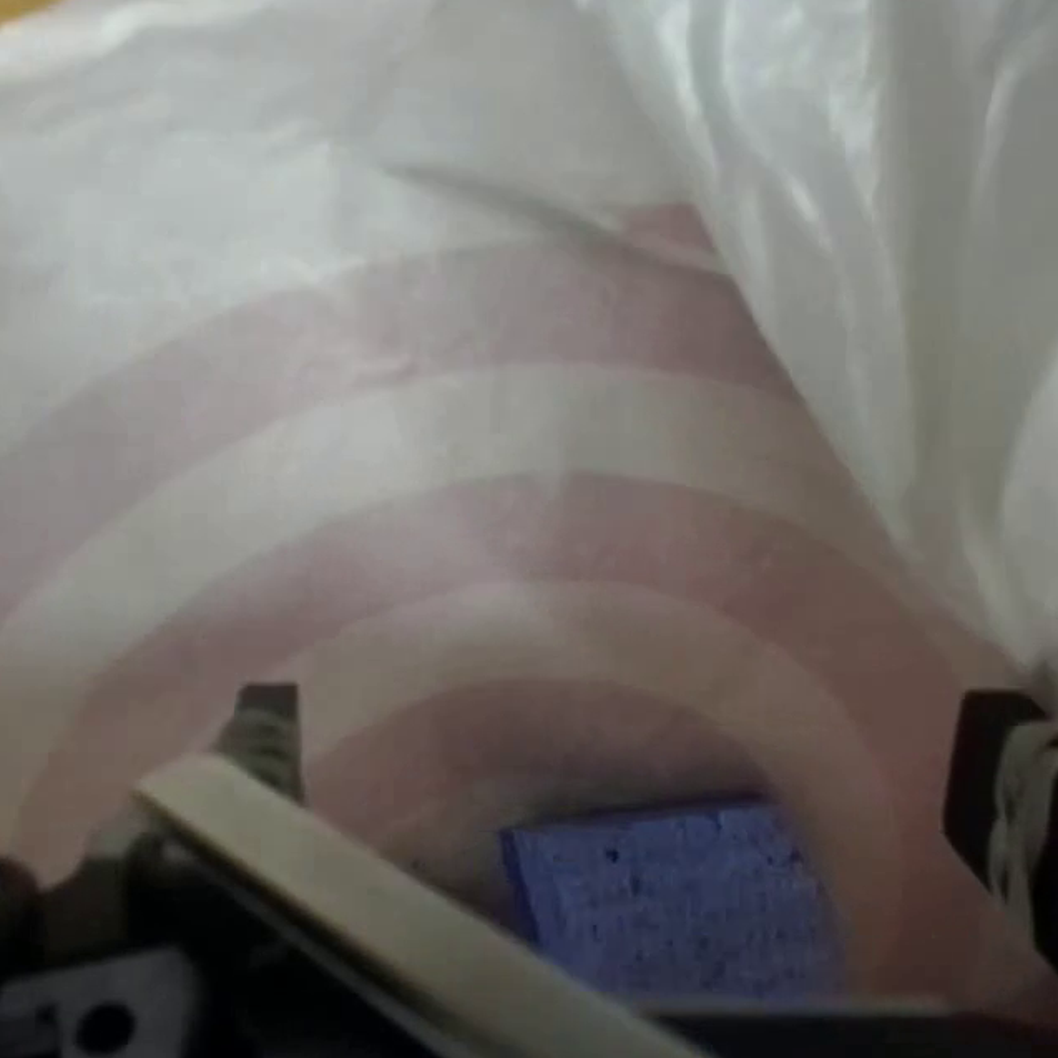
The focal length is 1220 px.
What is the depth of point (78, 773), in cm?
24.1
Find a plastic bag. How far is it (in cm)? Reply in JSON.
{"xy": [394, 123], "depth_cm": 20.0}
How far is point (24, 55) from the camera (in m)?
0.186
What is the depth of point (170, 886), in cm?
10.8
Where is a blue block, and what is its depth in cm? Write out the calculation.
Pixel: (675, 902)
Edges: (519, 918), (822, 895)
Span in pixels = sqrt((822 - 519)**2 + (918 - 895)**2) = 304 px
True span ~ 6.0 cm
Depth = focal length * true span / span in pixels = 1220 * 6.0 / 304 = 24.1 cm
